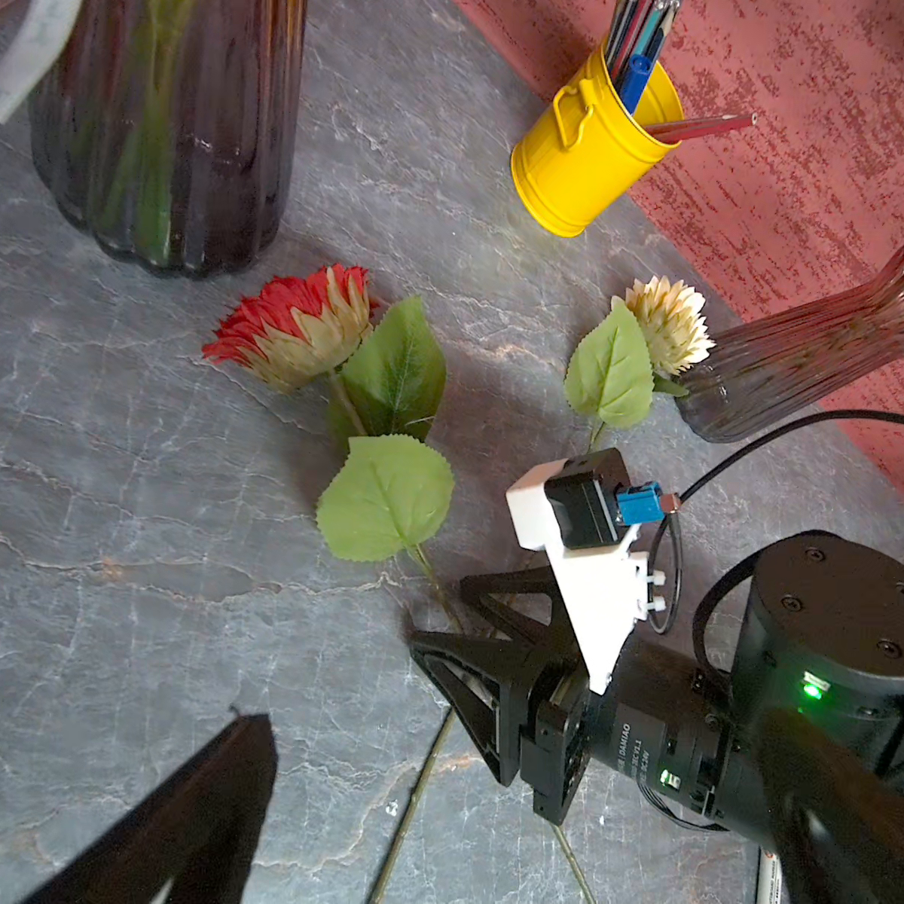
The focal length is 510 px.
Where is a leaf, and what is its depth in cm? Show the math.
Pixel: (383, 503)
Edge pixels: (355, 560), (417, 440)
Span in pixels = sqrt((417 - 355)^2 + (560 - 440)^2) = 135 px
True span ≈ 7.0 cm
Depth = focal length * true span / span in pixels = 510 * 7.0 / 135 = 26.4 cm
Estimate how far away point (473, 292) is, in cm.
38.5
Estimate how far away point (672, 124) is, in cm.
40.1
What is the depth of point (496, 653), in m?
0.237
